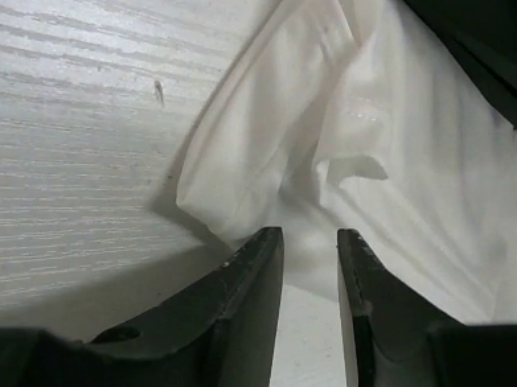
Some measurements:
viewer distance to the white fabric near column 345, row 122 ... 16.1 centimeters
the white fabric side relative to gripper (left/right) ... right
